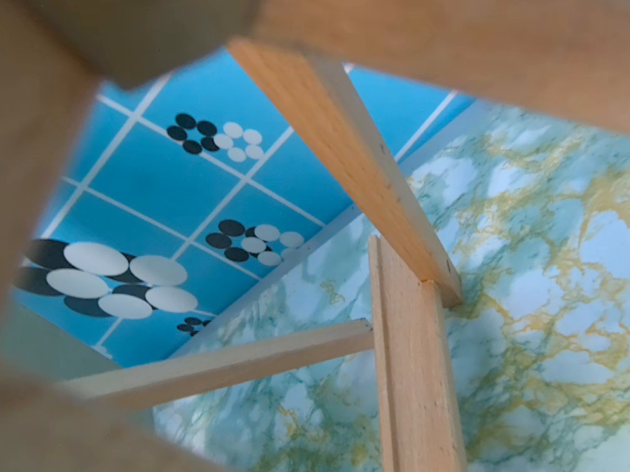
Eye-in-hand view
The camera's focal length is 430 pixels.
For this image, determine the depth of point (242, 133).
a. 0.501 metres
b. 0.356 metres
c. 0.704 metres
b

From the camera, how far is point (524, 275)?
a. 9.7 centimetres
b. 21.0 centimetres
b

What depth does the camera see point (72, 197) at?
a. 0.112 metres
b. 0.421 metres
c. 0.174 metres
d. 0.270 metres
b

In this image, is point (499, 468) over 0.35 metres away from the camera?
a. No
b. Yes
a

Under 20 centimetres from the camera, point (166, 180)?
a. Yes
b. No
b

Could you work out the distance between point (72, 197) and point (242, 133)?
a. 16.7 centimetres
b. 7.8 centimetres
a

